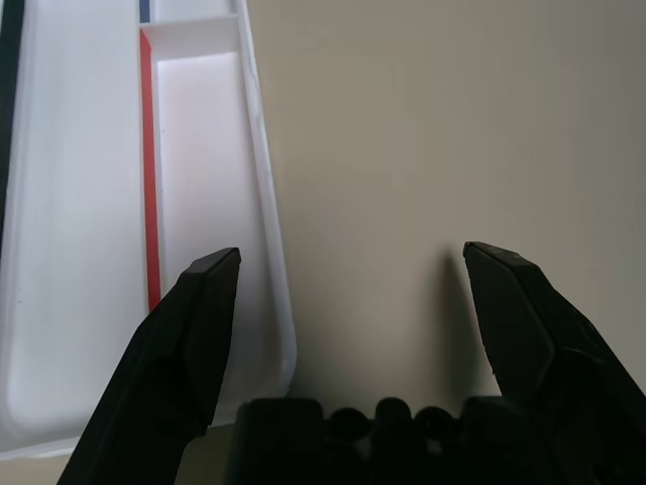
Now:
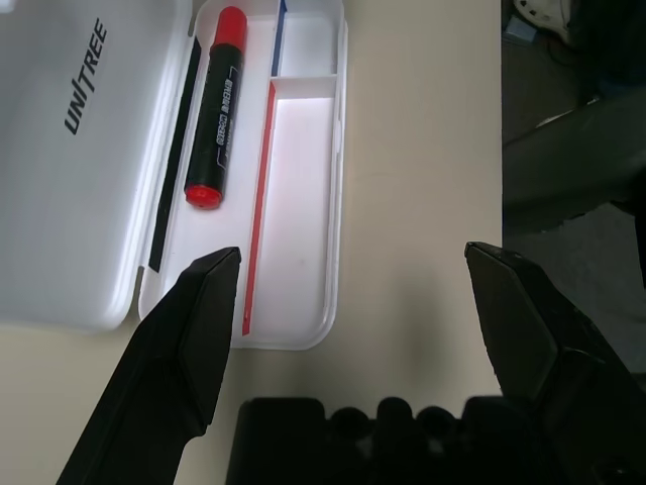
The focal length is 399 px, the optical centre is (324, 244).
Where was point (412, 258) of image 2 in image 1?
hidden
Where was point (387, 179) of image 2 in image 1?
hidden
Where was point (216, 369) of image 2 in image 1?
on the gripper
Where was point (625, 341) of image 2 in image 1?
hidden
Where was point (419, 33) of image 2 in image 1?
[591, 73]
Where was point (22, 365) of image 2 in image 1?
out of view
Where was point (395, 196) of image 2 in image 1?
hidden
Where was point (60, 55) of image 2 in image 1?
out of view
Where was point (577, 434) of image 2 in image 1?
on the gripper
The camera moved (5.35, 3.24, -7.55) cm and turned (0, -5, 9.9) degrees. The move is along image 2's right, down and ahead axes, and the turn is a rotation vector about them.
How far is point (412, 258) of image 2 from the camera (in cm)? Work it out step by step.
Same point in image 1: hidden, so can't triangulate
Depth ≈ 18.0 cm
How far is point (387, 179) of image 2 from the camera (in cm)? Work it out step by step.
Same point in image 1: hidden, so can't triangulate
Depth ≈ 19.5 cm
